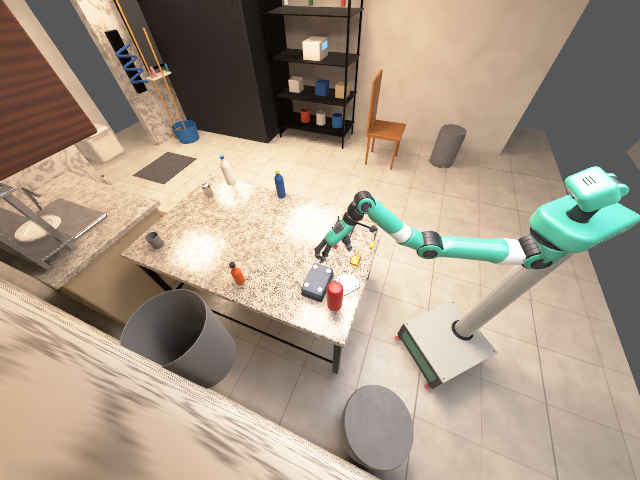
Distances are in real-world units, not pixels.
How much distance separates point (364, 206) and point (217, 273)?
3.887ft

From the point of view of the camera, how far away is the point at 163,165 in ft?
13.249

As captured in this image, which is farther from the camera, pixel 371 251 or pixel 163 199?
pixel 163 199

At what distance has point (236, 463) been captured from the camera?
98mm

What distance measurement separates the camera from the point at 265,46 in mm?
3641

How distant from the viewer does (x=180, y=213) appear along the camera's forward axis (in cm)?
204.4

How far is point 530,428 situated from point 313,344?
5.456 ft

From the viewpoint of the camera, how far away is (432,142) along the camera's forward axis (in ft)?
13.881

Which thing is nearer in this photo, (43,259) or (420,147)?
(43,259)

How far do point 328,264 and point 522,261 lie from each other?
102.6 cm

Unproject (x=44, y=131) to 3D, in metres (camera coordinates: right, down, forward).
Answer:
(-0.809, -0.319, 0.723)

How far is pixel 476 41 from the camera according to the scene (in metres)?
3.146

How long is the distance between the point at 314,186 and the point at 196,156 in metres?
2.216

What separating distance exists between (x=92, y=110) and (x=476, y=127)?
6353mm

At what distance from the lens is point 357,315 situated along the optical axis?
7.613ft

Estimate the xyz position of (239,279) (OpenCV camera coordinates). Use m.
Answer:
(-0.504, 0.247, 1.542)

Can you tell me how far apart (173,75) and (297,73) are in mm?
2075

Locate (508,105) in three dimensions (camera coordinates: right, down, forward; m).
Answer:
(2.669, -1.905, 3.486)

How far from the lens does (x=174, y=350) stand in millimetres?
1264

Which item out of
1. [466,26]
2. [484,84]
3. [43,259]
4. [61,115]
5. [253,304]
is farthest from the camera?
[484,84]

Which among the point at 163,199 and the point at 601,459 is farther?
the point at 163,199

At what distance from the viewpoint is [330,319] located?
4.688ft

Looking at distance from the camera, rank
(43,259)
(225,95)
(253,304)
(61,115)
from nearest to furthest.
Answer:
(61,115) < (253,304) < (43,259) < (225,95)
